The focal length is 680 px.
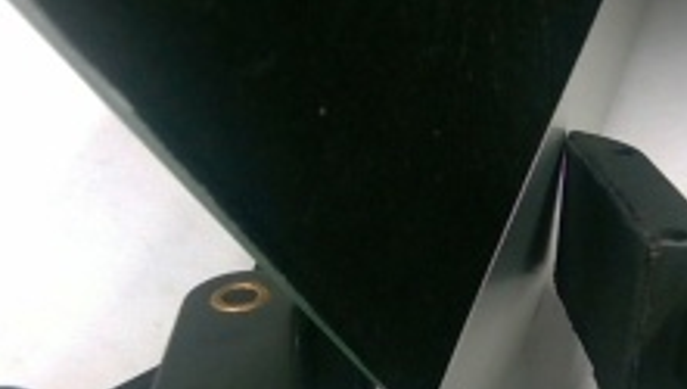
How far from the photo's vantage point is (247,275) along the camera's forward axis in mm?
80

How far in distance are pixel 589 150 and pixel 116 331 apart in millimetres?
84

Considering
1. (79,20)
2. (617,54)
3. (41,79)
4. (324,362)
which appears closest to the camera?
(79,20)

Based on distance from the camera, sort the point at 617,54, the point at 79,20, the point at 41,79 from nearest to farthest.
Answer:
the point at 79,20 → the point at 617,54 → the point at 41,79

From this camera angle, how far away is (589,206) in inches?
3.40

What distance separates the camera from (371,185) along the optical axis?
6.9 cm

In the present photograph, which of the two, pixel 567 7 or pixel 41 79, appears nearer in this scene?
pixel 567 7

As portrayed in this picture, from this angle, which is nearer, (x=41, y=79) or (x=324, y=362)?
(x=324, y=362)

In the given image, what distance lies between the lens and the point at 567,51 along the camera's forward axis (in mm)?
88

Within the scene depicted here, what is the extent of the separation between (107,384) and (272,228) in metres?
0.07

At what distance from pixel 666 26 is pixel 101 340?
12.4 cm

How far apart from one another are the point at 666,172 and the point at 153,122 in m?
0.09

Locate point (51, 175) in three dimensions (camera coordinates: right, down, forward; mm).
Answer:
(-57, -3, 141)

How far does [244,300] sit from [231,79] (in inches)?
1.15

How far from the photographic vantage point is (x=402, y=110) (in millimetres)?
70

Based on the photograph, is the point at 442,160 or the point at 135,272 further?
the point at 135,272

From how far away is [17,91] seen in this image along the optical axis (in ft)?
0.51

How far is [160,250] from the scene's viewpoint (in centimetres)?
12.8

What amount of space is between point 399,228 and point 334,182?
0.035ft

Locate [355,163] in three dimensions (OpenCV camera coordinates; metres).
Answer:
(0.001, -0.003, 0.067)

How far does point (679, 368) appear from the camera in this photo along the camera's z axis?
7.4cm

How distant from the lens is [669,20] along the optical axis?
0.13 meters

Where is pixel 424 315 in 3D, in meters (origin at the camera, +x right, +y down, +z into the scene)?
(0.009, 0.014, 0.076)
